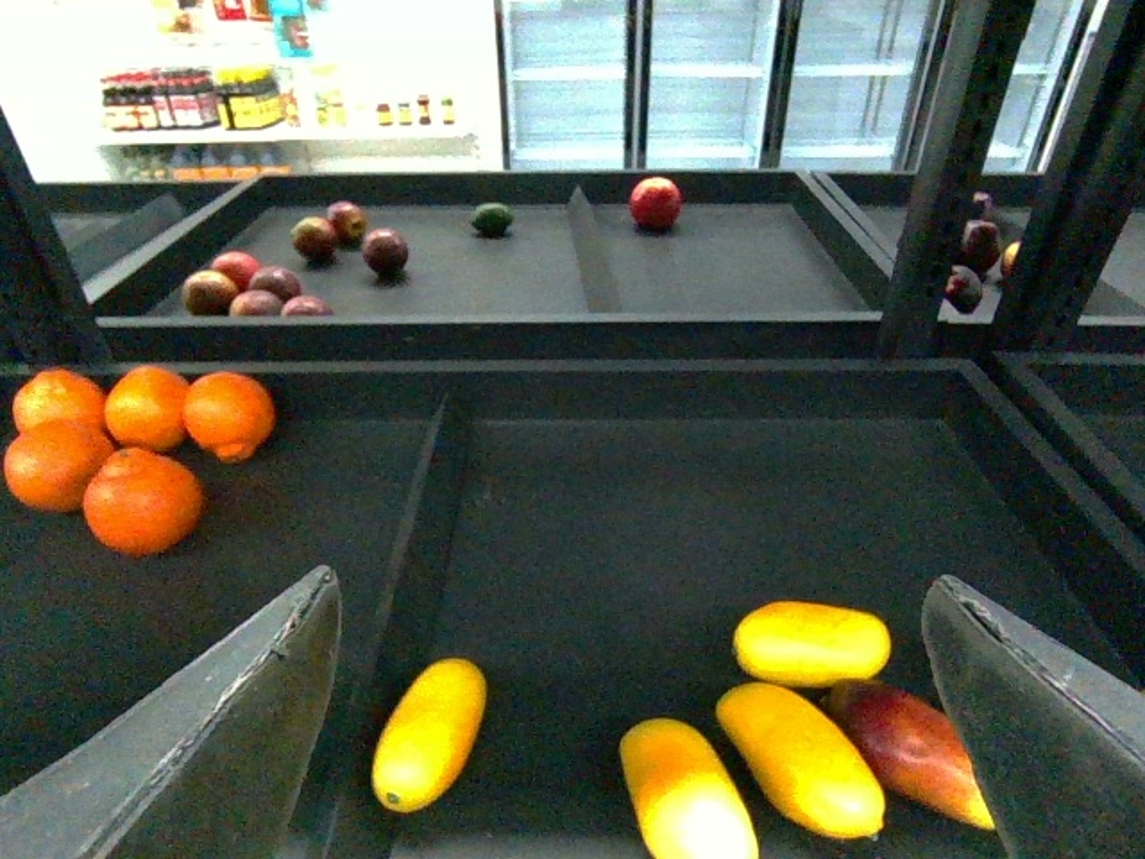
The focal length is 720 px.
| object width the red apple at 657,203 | 0.10 m. |
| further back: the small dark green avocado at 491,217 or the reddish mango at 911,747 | The small dark green avocado. |
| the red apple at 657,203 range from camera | 1.39 m. |
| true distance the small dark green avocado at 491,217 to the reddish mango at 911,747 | 1.19 m. |
